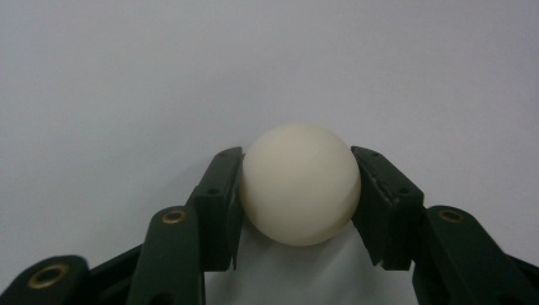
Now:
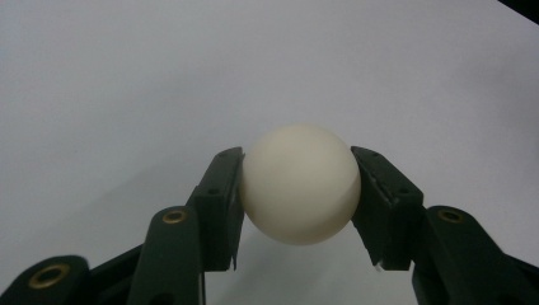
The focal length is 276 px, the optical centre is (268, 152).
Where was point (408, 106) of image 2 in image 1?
[479, 152]
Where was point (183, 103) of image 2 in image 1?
[69, 199]
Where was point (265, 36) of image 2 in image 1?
[228, 59]
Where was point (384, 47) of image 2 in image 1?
[421, 55]
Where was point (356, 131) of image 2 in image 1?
hidden
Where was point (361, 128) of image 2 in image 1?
hidden
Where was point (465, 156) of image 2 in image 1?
out of view
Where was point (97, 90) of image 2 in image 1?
out of view
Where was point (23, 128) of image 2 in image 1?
out of view
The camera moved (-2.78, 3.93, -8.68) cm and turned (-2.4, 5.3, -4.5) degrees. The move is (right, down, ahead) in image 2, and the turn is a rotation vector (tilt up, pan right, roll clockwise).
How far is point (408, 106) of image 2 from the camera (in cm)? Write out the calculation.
In image 1: (479, 152)
Lens distortion: small
Without the rotation = (479, 152) rotated by (2.4, -5.3, 4.5) degrees = (441, 155)
Parallax in y = 155 - 106 = 49 px
Pixels from centre = 155 - 152 = 3 px
Depth = (focal length · move down - pixels from centre · move ahead) / parallax = (276 · 3.93 - 3 · (-8.68)) / 49 = (1084.68 - (-26.04)) / 49 = 1110.72 / 49 = 22.7 cm
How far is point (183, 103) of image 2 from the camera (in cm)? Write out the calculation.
In image 1: (69, 199)
Lens distortion: small
Without the rotation = (69, 199) rotated by (2.4, -5.3, 4.5) degrees = (26, 172)
Parallax in x = 26 - 183 = -157 px
Pixels from centre = 26 - 268 = -242 px
Depth = (focal length · move right - pixels from centre · move ahead) / parallax = (276 · (-2.78) - (-242) · (-8.68)) / (-157) = (-767.28 - 2100.56) / (-157) = -2867.84 / (-157) = 18.3 cm
